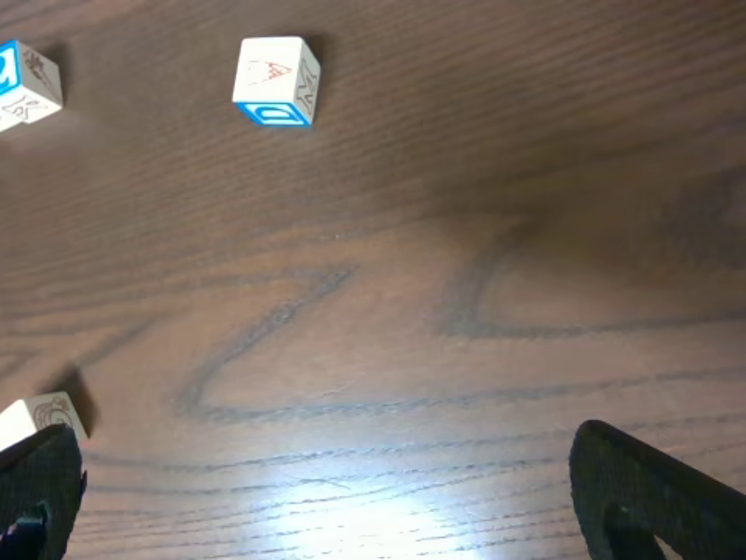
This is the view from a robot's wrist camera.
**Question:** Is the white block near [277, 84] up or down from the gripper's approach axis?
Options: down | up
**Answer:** up

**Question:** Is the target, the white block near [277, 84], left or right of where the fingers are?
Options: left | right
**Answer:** left

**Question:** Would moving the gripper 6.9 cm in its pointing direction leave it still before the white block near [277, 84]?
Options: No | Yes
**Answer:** Yes

